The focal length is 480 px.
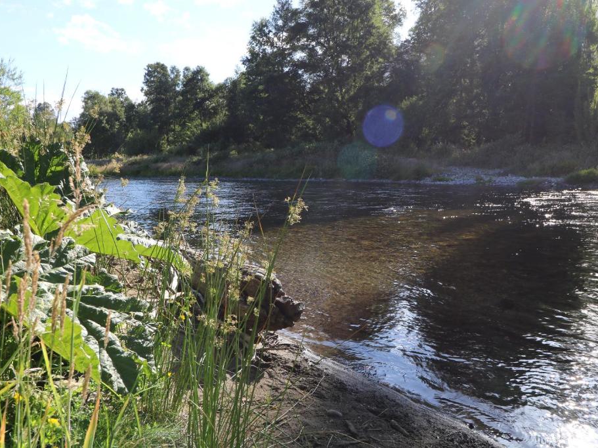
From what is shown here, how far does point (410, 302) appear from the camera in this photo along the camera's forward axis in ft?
17.1

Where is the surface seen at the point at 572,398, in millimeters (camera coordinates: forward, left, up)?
(3161, -1802, -1149)

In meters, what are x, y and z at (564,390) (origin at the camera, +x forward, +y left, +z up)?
(3.27, -1.81, -1.14)

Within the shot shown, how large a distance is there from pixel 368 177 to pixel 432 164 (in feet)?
10.7

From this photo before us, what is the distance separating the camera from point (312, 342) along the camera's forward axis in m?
4.11

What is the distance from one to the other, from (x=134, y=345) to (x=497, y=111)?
31226mm

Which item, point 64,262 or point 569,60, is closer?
point 64,262

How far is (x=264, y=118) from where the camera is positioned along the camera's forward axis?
1536 inches

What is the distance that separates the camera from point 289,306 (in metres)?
4.03

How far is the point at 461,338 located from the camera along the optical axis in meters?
4.23

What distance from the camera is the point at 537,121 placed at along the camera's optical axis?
90.8ft

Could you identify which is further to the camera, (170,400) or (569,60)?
(569,60)

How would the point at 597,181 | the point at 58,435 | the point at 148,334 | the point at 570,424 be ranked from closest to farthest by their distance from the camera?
the point at 58,435 → the point at 148,334 → the point at 570,424 → the point at 597,181

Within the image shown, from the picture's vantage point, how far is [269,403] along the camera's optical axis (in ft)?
6.46

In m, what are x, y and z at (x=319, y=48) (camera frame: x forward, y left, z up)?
(37.29, -1.57, 13.57)

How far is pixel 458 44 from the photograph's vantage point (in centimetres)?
2897

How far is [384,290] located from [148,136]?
51.7 meters

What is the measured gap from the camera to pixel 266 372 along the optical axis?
10.2 ft

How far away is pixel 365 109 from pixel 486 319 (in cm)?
3004

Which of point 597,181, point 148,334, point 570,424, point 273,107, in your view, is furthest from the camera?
point 273,107

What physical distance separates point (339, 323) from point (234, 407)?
307cm

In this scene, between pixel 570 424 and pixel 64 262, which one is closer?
pixel 64 262

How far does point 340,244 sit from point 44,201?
640 cm
